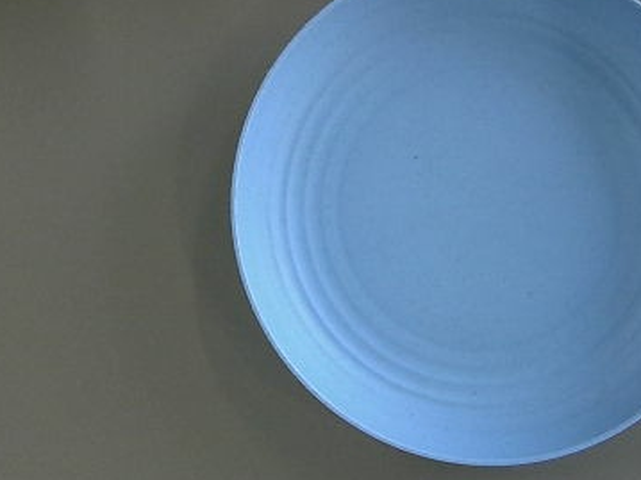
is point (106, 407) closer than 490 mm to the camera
Yep.
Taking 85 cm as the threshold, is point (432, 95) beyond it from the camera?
Nope.
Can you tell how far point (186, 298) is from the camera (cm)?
38.5 cm.
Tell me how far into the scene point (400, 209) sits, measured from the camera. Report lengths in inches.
15.0 in.
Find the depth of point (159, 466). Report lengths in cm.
38.1 cm.
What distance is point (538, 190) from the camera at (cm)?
37.9 cm.
